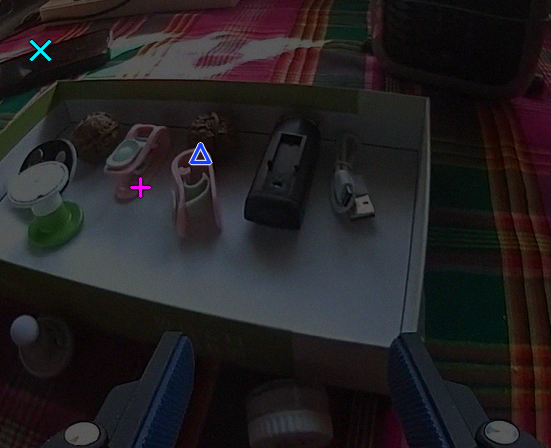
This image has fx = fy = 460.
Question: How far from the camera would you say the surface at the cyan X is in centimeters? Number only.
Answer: 39.4

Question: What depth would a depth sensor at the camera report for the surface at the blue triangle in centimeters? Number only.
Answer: 23.3

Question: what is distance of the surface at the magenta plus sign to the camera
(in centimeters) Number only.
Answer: 24.2

